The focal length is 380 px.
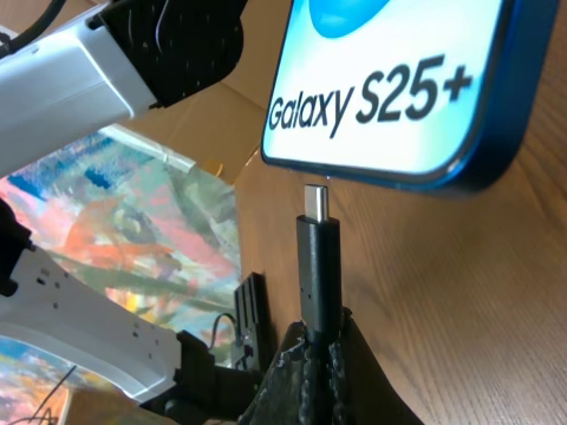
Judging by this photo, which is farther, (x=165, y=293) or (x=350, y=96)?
(x=165, y=293)

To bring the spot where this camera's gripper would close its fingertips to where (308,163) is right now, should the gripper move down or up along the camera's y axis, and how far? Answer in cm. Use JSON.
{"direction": "up", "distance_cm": 4.5}

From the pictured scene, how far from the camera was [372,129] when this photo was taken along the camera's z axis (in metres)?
0.061

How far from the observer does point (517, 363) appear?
28.7 cm

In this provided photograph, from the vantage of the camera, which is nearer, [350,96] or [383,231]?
[350,96]

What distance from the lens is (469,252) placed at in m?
0.358

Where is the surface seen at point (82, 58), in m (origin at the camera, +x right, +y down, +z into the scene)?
(-0.101, -0.078, 0.200)

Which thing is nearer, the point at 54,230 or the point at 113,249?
the point at 54,230

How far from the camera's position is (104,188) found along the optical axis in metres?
0.956

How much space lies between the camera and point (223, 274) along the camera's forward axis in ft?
3.911

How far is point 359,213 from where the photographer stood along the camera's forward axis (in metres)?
0.518

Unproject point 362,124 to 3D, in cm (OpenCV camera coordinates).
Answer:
(1.3, -1.5, 6.4)

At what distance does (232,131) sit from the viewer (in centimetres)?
89.2

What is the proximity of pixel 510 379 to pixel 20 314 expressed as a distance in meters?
0.383

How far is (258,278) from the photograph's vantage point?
0.660 m

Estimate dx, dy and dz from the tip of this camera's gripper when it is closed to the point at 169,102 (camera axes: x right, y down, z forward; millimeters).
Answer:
(-70, -96, 124)

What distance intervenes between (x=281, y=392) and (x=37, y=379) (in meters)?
1.553

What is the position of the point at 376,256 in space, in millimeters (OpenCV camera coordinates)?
(114, 54, 460)

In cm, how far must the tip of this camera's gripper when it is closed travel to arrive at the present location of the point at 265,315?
51.9

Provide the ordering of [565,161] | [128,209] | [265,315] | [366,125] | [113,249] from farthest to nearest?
1. [113,249]
2. [128,209]
3. [265,315]
4. [565,161]
5. [366,125]

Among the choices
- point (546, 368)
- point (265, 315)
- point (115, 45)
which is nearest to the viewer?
point (115, 45)

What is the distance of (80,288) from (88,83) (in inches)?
8.58

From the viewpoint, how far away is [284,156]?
0.092 meters

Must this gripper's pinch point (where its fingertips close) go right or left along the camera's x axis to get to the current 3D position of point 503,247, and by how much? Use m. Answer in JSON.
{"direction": "right", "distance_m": 0.193}

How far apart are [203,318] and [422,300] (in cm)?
104.4

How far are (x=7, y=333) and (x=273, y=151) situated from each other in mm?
311

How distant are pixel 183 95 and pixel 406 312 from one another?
12.02 inches
